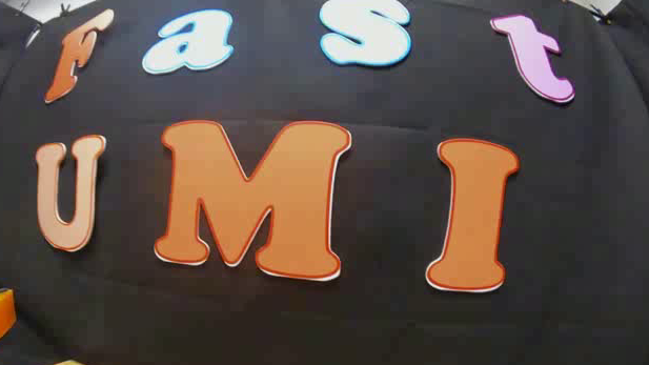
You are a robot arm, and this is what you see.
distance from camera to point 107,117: 644 millimeters
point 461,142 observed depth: 577 millimeters
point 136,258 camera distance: 578 millimeters
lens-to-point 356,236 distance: 559 millimeters
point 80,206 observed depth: 598 millimeters
